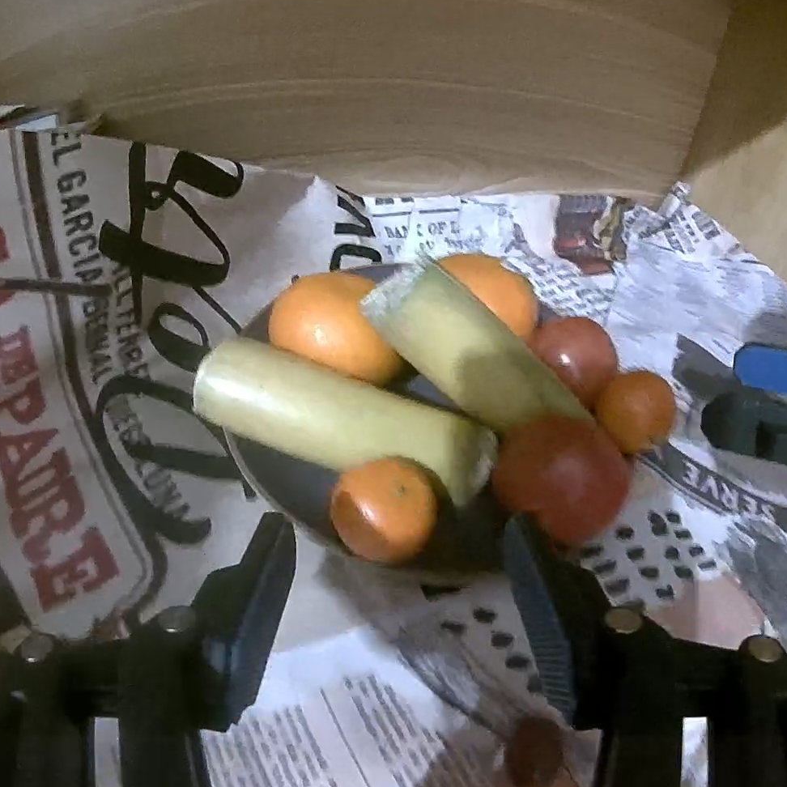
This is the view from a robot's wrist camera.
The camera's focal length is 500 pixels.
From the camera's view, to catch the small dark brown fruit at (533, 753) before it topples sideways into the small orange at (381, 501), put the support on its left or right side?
left
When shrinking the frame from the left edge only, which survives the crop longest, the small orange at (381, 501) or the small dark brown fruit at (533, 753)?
the small dark brown fruit
